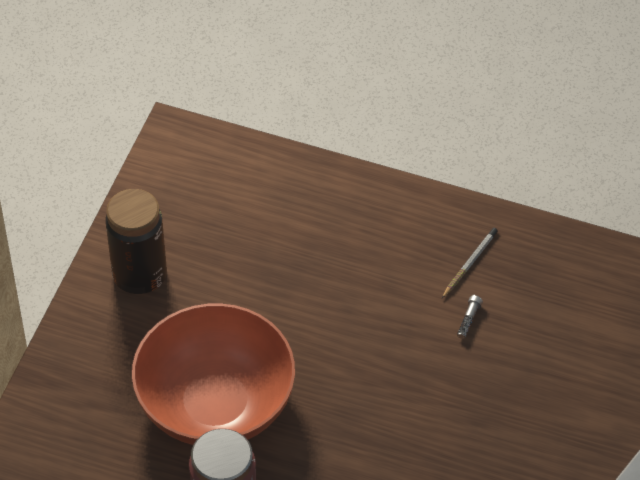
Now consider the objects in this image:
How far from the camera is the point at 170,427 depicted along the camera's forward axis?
2.432m

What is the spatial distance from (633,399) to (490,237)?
0.258m

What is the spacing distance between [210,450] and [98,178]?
124.1cm

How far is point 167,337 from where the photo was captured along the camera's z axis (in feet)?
8.136

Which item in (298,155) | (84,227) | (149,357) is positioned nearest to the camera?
(149,357)

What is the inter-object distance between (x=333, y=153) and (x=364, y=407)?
1.153 feet

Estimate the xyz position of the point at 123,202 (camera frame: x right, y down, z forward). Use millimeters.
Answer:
(-212, -41, 2481)

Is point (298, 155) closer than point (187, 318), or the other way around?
point (187, 318)

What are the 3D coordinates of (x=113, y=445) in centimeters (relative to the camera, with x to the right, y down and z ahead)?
(-21.9, 21.8, 244.2)

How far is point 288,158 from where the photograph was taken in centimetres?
267.4

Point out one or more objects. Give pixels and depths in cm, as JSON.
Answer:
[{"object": "bowl", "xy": [213, 372], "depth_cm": 249.2}, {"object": "bolt", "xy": [469, 315], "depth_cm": 252.7}]

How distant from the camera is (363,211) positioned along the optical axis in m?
2.628

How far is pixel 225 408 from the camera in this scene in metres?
2.465

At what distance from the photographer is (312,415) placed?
246.4cm

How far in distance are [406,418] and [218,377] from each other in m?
0.209

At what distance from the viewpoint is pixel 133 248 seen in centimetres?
248.3

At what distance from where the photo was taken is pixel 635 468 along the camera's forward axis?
2411 mm

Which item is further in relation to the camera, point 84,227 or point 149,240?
point 84,227
